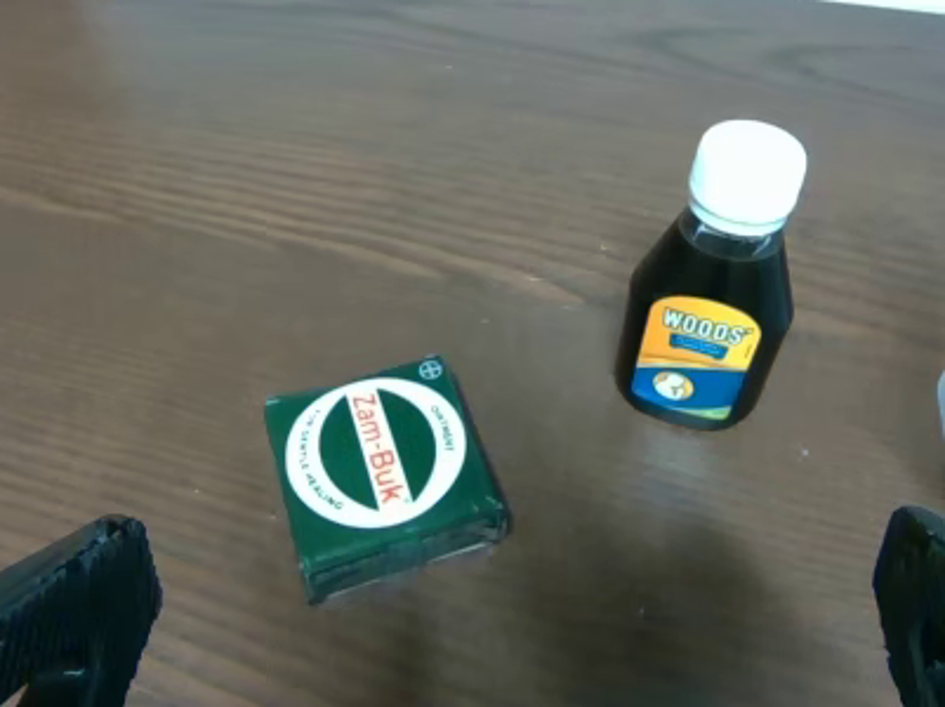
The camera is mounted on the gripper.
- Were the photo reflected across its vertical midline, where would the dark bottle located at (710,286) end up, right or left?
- Left.
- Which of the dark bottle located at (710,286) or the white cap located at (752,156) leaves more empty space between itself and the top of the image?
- The dark bottle.
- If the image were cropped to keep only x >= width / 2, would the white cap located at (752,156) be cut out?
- No.
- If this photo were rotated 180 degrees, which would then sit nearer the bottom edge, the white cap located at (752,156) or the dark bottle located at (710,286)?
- The white cap.
